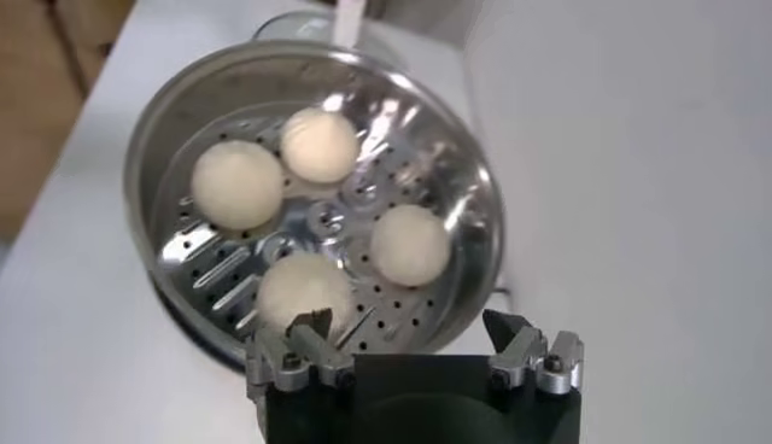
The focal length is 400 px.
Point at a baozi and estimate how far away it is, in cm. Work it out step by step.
Position in the image: (410, 245)
Endpoints: (410, 204), (410, 286)
Span in the image = 286 − 204 = 82 px
True span ≈ 7.6 cm
Distance from the camera = focal length × true span ÷ span in the image = 400 × 7.6 ÷ 82 = 37.1 cm
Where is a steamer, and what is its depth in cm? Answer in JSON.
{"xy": [473, 194], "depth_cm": 37.8}
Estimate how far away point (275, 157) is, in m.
0.391
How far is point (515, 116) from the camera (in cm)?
64.3
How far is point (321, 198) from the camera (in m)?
0.384
